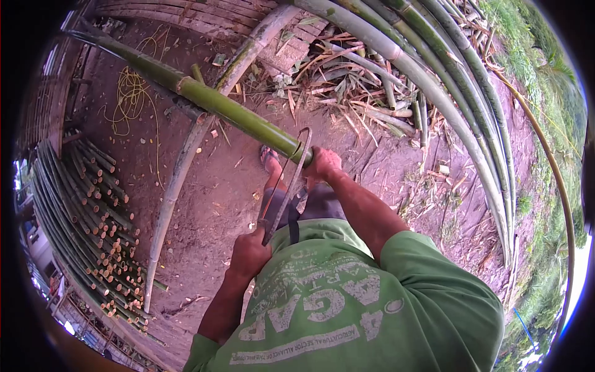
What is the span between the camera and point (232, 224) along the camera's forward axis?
49.73 inches

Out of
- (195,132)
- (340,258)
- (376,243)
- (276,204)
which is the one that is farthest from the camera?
(276,204)

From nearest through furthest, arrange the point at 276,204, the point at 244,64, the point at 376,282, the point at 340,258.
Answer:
the point at 376,282 → the point at 340,258 → the point at 244,64 → the point at 276,204

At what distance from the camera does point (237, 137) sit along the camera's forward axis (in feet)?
3.648

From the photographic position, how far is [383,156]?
3.872 ft

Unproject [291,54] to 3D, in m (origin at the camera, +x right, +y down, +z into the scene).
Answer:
(-0.033, -0.379, 0.453)

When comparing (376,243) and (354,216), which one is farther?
(354,216)

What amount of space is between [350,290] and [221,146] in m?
1.146

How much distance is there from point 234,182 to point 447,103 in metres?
1.217

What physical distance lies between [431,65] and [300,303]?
0.698 meters

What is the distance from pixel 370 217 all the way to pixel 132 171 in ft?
5.593

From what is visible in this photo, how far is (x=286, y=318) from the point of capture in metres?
0.181

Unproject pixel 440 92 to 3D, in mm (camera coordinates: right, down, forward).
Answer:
(417, -284, 414)

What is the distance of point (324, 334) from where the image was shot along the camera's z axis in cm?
15.2

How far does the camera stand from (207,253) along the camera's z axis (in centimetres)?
130.5

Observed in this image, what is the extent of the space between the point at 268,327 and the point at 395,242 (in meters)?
0.217

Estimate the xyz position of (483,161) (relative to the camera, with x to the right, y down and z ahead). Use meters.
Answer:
(0.777, -0.107, 0.536)

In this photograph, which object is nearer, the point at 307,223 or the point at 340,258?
the point at 340,258

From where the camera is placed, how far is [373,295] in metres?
0.179

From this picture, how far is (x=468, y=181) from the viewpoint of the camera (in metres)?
1.266

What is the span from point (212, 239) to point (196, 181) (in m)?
0.442

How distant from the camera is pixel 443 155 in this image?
3.870 ft
